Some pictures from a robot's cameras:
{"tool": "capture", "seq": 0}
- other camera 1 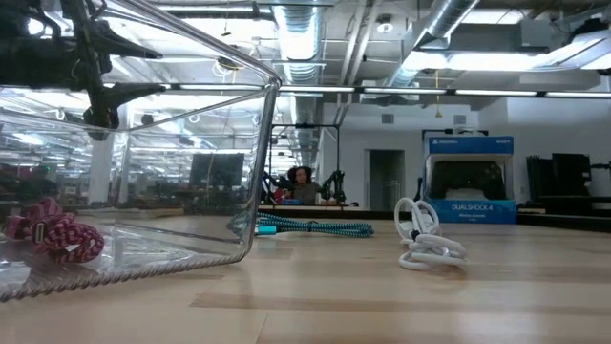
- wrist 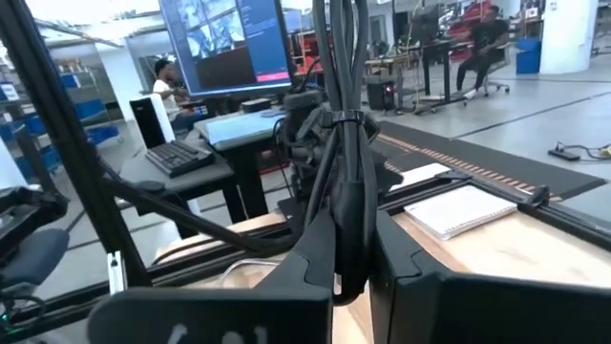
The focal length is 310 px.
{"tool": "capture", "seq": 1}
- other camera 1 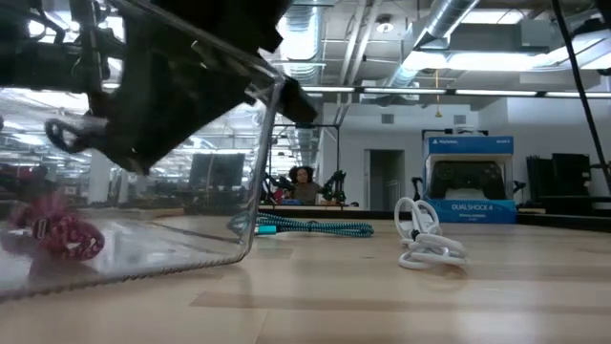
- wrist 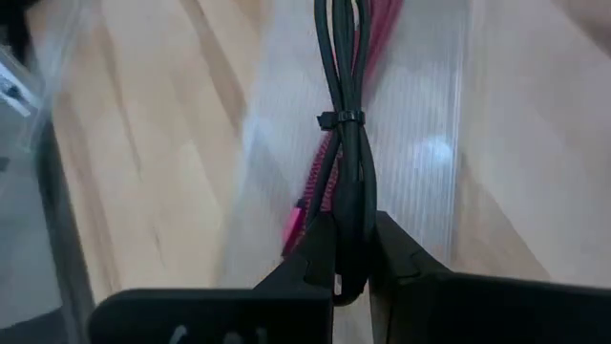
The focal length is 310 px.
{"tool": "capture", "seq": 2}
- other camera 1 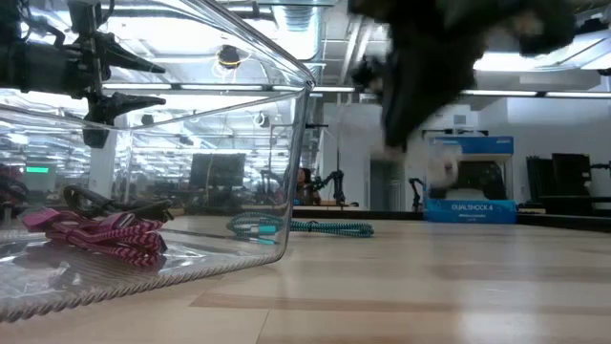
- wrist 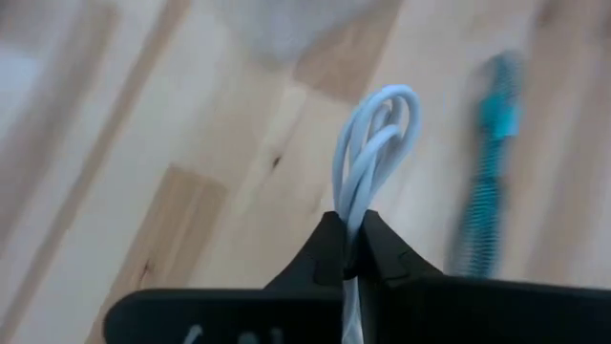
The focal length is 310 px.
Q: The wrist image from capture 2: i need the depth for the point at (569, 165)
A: 0.21 m from the camera.
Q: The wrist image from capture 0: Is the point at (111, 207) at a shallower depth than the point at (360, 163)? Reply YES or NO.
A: NO
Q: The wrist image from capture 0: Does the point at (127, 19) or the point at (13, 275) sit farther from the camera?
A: The point at (127, 19) sits farther back.
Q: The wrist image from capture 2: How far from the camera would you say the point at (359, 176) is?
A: Close to 0.09 m.
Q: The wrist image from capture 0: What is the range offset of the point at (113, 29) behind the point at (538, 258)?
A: About 3.63 m.
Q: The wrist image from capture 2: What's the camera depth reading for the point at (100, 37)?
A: It's 0.19 m away.
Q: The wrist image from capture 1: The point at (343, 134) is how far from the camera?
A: Estimated at 0.10 m.
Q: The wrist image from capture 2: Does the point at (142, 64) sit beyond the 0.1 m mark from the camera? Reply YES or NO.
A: YES
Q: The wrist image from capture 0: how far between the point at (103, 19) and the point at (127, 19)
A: Around 0.28 m, point to point.
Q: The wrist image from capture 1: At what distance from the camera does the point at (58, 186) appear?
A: 0.21 m or so.
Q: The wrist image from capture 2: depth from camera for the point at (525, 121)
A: About 0.21 m.
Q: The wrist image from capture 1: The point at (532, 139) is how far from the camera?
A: About 0.15 m from the camera.
